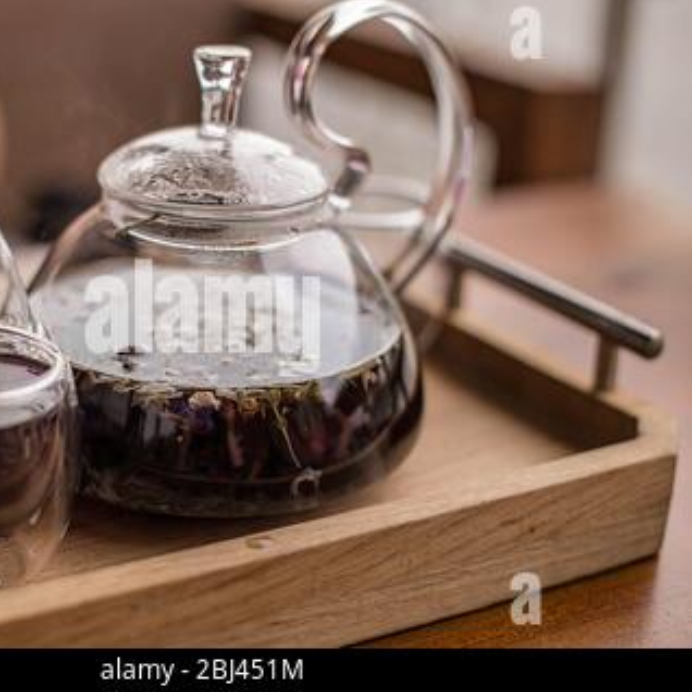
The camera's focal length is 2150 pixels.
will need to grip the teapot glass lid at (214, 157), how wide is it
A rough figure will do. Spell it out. Seven centimetres
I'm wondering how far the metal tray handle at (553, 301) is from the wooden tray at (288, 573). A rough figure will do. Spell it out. Twenty centimetres
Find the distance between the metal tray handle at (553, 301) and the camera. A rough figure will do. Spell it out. Seventy-nine centimetres
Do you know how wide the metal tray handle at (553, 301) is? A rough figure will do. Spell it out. One centimetre
